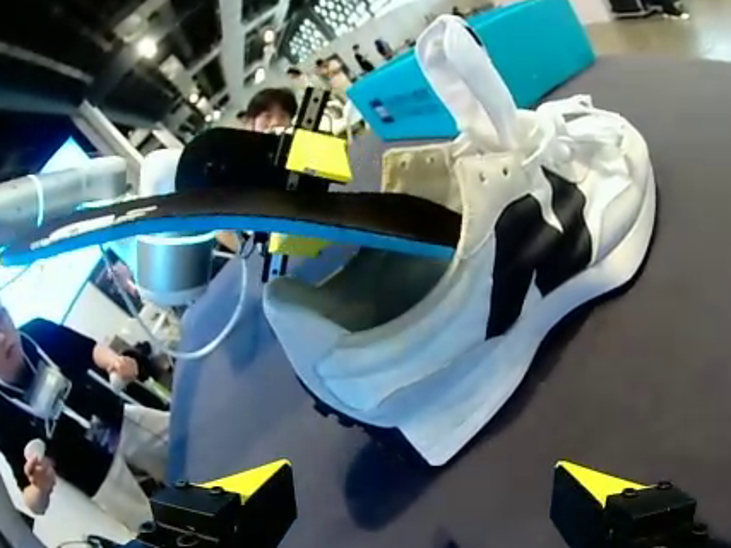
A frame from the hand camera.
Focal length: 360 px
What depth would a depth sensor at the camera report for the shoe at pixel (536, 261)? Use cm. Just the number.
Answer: 16.0
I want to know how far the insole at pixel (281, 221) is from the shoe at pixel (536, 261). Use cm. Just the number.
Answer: 11.7
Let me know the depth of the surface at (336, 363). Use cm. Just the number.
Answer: 14.9
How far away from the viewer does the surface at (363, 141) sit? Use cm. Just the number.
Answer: 87.4
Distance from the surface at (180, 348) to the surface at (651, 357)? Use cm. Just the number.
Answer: 84.4
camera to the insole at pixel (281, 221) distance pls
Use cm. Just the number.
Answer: 12.1
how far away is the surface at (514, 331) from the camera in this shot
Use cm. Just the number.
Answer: 16.9
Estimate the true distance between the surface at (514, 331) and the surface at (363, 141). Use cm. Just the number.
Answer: 79.9
